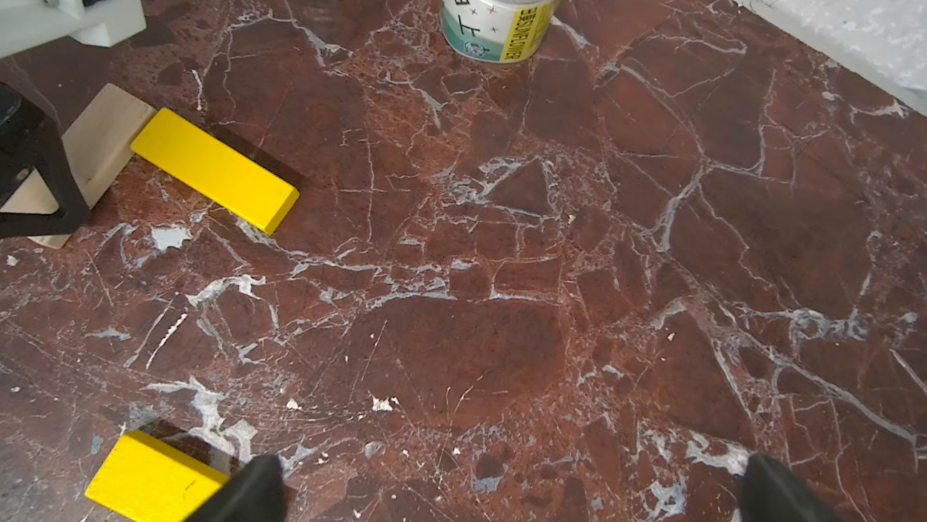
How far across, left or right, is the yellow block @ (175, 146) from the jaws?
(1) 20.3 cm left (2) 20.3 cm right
1

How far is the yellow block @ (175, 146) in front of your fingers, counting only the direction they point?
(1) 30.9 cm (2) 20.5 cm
2

